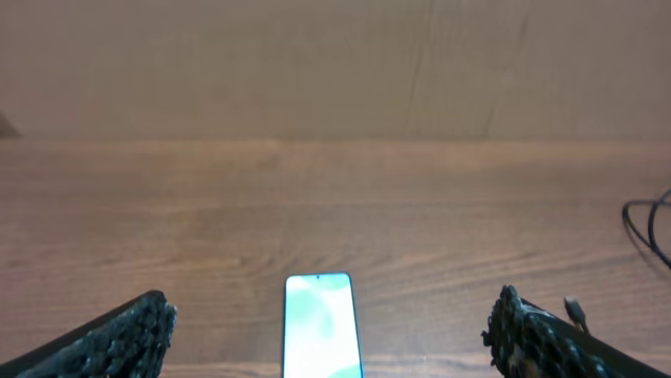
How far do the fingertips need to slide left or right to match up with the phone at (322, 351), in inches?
0.5 to the left
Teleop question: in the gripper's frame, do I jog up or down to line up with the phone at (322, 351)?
down
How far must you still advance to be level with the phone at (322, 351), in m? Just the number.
0.157
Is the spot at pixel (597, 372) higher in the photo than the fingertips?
no
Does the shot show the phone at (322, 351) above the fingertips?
no
